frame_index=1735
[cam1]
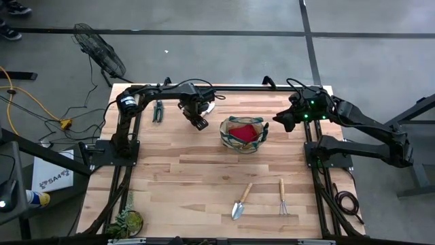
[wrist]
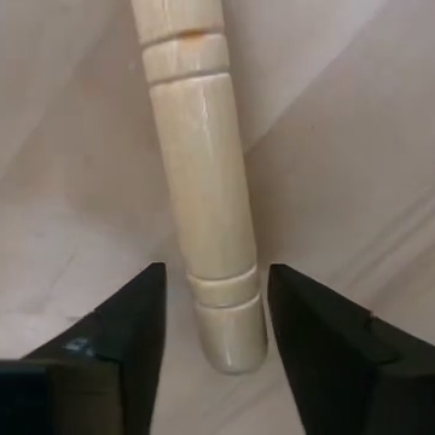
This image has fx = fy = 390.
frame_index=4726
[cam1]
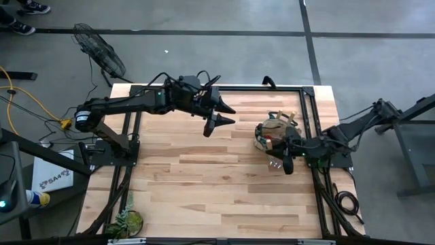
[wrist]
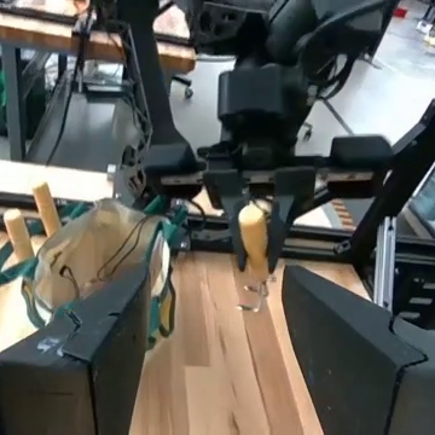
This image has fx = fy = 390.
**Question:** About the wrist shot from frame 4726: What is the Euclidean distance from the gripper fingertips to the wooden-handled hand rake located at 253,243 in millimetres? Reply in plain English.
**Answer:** Approximately 168 millimetres.

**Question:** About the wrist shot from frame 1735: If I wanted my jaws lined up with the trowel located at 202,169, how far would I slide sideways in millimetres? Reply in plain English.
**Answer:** 6 millimetres left, roughly.

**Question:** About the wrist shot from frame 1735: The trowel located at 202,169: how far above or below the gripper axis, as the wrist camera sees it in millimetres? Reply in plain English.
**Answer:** About 38 millimetres up.

